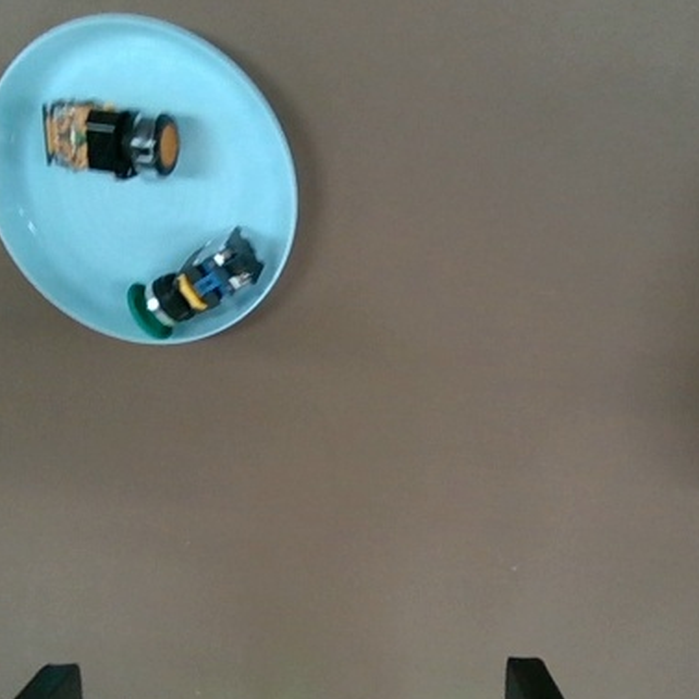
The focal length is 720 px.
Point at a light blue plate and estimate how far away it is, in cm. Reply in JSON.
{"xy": [61, 230], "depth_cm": 43.9}
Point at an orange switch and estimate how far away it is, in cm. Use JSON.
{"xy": [117, 141], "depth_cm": 38.4}
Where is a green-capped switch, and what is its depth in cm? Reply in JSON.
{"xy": [196, 289], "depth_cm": 41.5}
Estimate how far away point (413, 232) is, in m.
0.426
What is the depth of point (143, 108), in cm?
40.3
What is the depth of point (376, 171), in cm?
41.2
